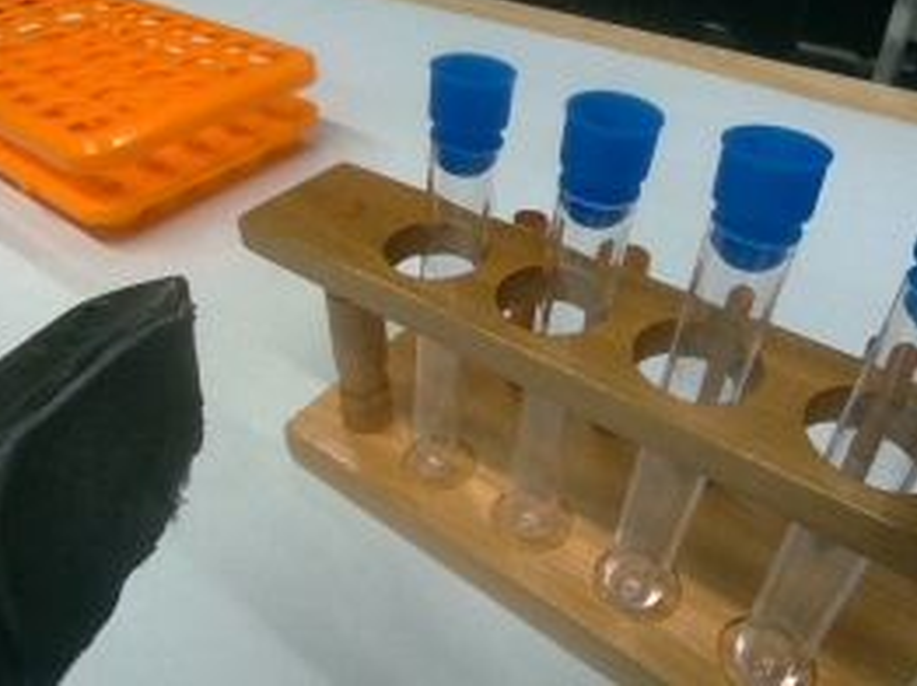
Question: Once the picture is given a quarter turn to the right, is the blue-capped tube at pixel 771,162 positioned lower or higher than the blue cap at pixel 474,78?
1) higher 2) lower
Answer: 2

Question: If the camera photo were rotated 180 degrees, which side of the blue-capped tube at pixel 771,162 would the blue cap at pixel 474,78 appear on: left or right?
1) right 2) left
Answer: 1

